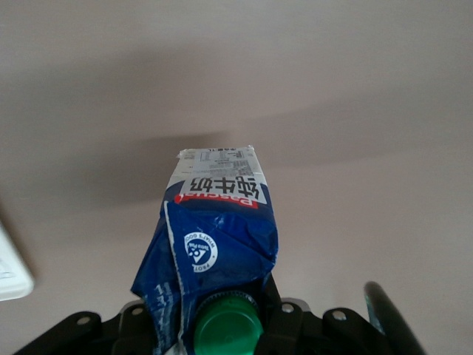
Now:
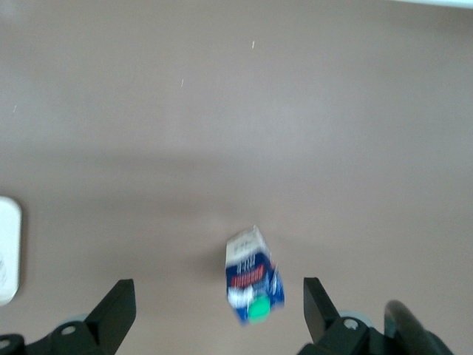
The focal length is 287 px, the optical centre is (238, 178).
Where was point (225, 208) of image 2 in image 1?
[272, 120]
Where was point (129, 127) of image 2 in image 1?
[82, 20]
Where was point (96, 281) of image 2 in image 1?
[125, 252]
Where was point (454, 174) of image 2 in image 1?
out of view
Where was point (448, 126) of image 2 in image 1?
out of view
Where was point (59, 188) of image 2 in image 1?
[20, 151]
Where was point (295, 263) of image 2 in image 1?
[380, 172]
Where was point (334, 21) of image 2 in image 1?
out of view
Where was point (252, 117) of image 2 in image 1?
out of view
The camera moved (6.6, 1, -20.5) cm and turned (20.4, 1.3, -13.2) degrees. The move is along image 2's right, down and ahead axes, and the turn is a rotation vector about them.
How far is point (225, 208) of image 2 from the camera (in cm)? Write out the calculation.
In image 1: (272, 120)
Lens distortion: small
Without the rotation = (272, 120) rotated by (-20.4, -1.3, 13.2) degrees = (266, 231)
Disparity in x = 266 − 225 = 41 px
Pixels from centre = 266 − 238 = 28 px
Depth = (focal length × move right − pixels from centre × move ahead) / disparity = (287 × 6.6 − 28 × (-20.5)) / 41 = (1894.2 − (-574)) / 41 = 2468.2 / 41 = 60.2 cm
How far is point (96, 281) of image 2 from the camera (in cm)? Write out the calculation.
In image 1: (125, 252)
Lens distortion: small
Without the rotation = (125, 252) rotated by (-20.4, -1.3, 13.2) degrees = (69, 342)
Disparity in y = 342 − 281 = 61 px
Pixels from centre = 342 − 178 = 164 px
Depth = (focal length × move down − pixels from centre × move ahead) / disparity = (287 × 1 − 164 × (-20.5)) / 61 = (287 − (-3362)) / 61 = 3649 / 61 = 59.8 cm
